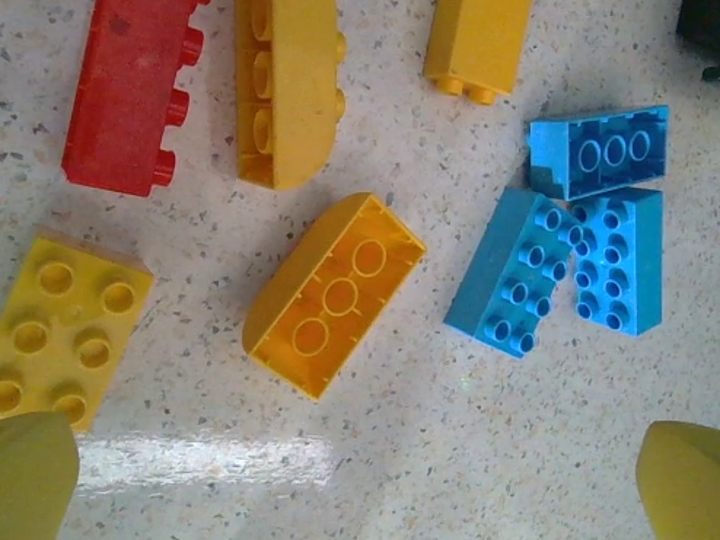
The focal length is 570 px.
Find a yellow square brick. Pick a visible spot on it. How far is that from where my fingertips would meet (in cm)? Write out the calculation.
Where the fingertips would meet: at (354, 447), depth ~ 9.3 cm
Yellow square brick: at (56, 347), depth ~ 14.7 cm
Ahead = object depth - fingertip depth = 14.7 - 9.3 = 5.4 cm
Right of the fingertips ~ -7.7 cm
Down from the fingertips ~ -0.6 cm
Distance = sqrt(ahead**2 + right**2 + down**2) = sqrt(5.4**2 + (-7.7)**2 + (-0.6)**2) = 9.4 cm
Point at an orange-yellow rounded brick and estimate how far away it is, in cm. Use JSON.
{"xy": [333, 294], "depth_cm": 18.8}
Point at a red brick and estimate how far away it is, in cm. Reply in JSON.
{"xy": [139, 73], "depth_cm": 13.4}
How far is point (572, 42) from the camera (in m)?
0.241
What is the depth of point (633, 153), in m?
0.246
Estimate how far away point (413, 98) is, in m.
0.208
